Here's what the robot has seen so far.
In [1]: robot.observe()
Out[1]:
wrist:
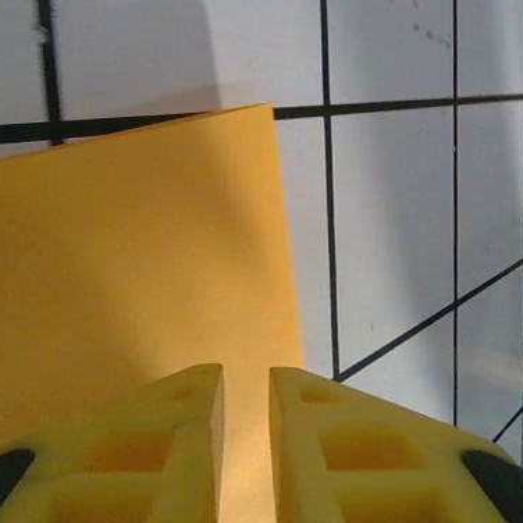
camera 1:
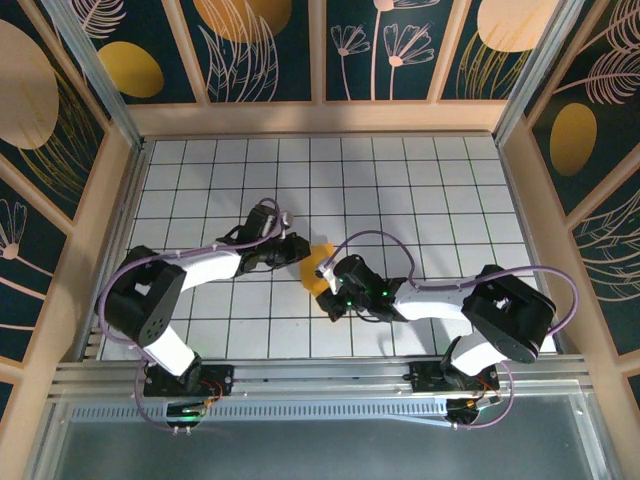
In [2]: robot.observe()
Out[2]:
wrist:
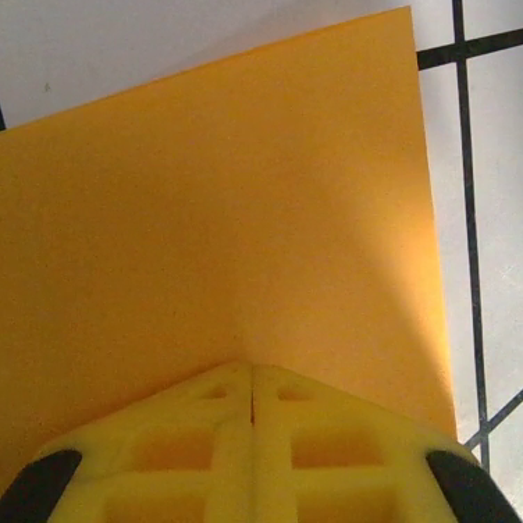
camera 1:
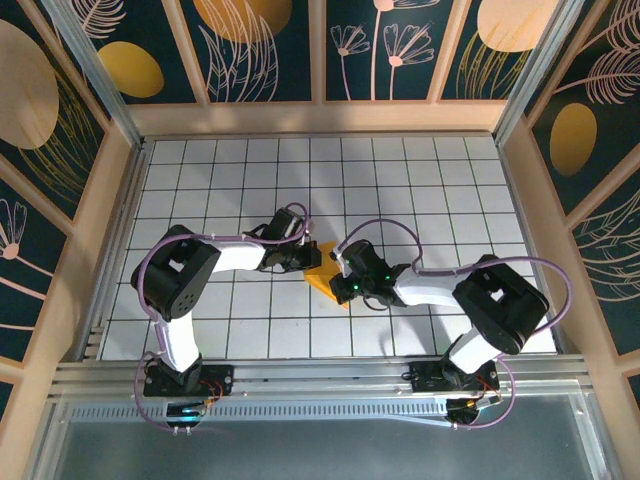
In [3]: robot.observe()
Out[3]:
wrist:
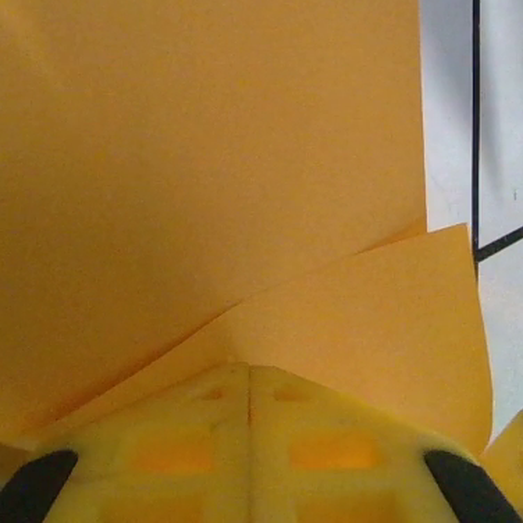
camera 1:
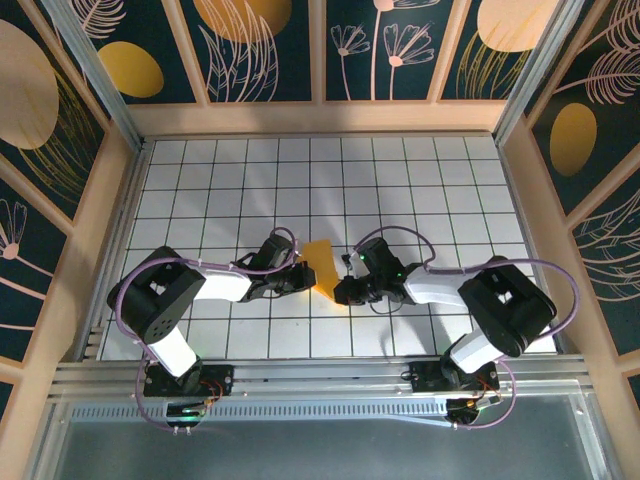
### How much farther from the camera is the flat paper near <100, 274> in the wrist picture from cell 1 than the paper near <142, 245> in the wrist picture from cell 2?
52 mm

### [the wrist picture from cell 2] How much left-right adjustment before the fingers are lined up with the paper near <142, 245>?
Left by 15 mm

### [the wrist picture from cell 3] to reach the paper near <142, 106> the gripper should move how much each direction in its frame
Left by 15 mm; up by 49 mm; forward by 6 mm

